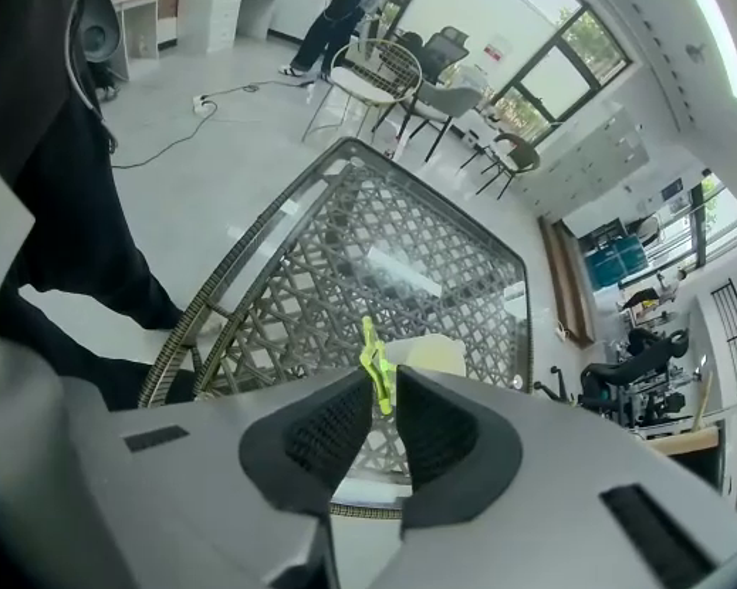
Do you think the surface at column 330, row 190 or the surface at column 540, row 175 is closer to the camera?
Answer:
surface at column 330, row 190
For my depth test, please say which of the lattice table at column 402, row 246 and the surface at column 306, row 121 is the farther object.
Answer:
surface at column 306, row 121
How much farther than the surface at column 247, row 317 is the surface at column 288, row 162 from the camera, in meters? Roughly is fine. Leave out the unit.
Answer:
0.87
How far is the surface at column 487, row 249 from me, looking through this camera, in meters? Roughly is fine. Leave out the unit.
Answer:
0.51
Let me know whether the surface at column 276, row 84 is farther from the camera than 3 m.
Answer:
nope
Checking: how far is the lattice table at column 402, row 246 from the surface at column 288, row 162, in meters? Roughly is fine. Leave out the unit.
Answer:
1.16
